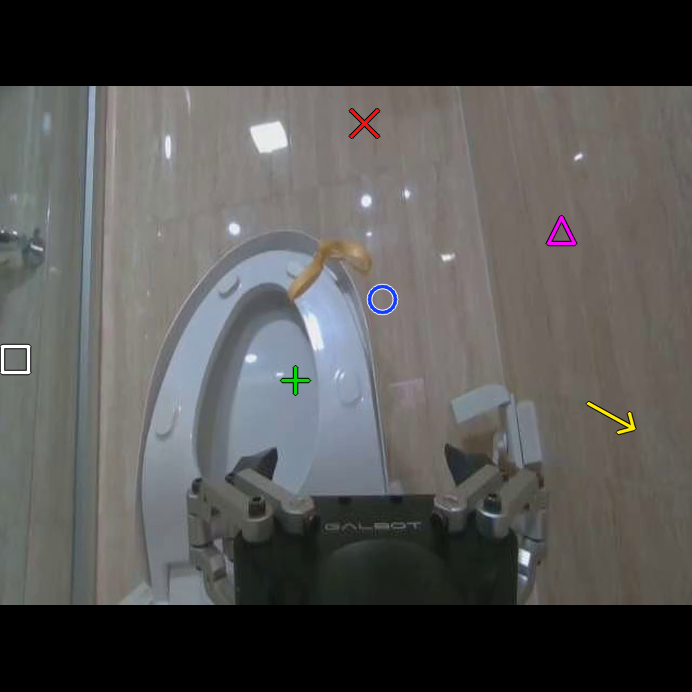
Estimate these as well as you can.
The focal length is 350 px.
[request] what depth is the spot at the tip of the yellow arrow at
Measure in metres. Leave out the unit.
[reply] 0.408
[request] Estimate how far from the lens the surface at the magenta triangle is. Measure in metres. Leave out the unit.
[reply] 0.522
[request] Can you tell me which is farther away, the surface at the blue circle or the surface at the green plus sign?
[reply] surface at the blue circle
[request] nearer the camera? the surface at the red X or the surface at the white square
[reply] surface at the white square
